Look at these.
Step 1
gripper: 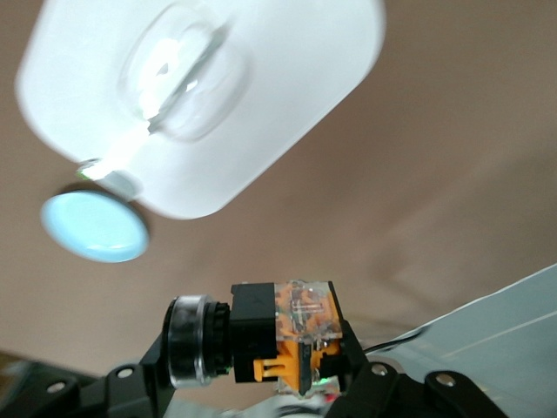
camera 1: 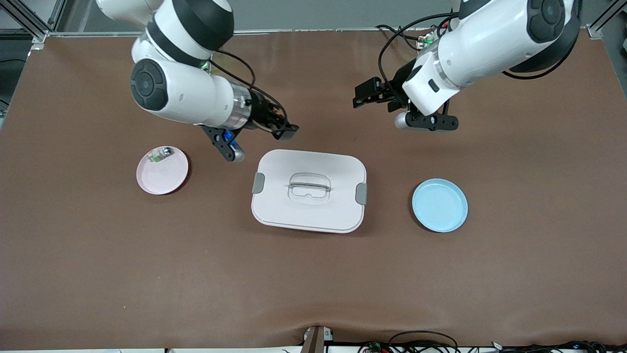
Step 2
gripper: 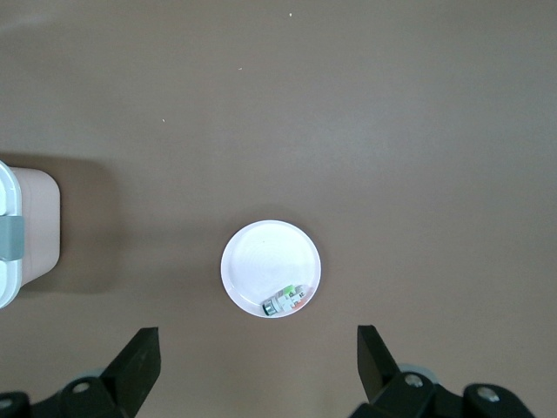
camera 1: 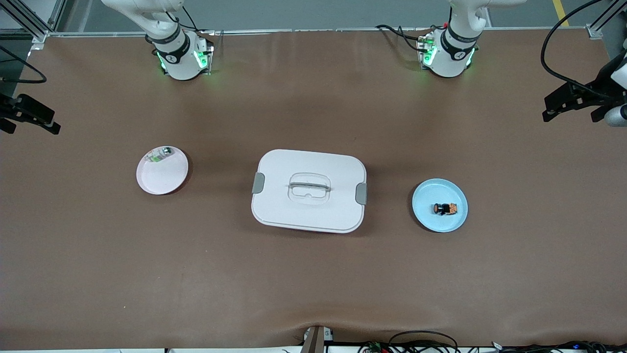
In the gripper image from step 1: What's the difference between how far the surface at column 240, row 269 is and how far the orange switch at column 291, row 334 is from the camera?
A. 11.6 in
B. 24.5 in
B
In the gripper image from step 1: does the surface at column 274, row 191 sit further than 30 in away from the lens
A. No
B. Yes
A
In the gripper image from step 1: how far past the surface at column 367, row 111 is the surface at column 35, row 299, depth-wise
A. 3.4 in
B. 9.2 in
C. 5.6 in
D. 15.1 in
D
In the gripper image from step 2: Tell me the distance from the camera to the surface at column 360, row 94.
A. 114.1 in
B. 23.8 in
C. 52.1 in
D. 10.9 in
B
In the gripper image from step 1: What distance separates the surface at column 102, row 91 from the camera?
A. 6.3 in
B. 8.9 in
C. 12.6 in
C
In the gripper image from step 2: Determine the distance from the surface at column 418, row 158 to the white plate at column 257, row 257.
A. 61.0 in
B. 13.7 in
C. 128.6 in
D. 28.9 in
B
